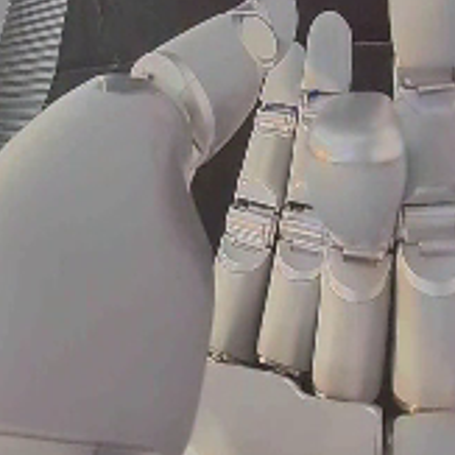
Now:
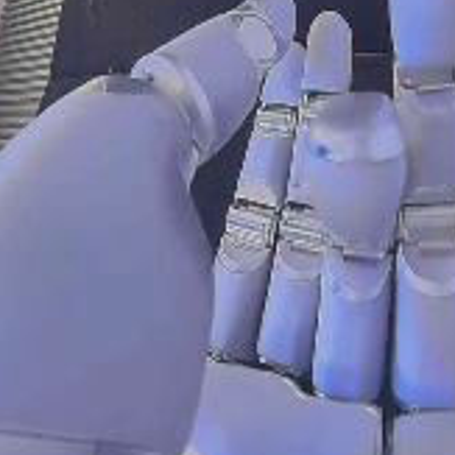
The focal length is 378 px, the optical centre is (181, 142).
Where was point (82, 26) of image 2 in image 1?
[89, 17]
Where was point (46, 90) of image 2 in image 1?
[52, 83]
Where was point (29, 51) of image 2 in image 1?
[35, 43]
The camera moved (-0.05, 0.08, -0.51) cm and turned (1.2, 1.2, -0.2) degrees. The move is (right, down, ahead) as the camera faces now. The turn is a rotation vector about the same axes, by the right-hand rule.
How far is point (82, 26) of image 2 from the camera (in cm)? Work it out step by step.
Same point in image 1: (89, 17)
Lens distortion: too large to triangulate
Estimated depth ≈ 107.6 cm
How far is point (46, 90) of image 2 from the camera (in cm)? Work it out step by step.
Same point in image 1: (52, 83)
Lens distortion: too large to triangulate
Estimated depth ≈ 109.1 cm
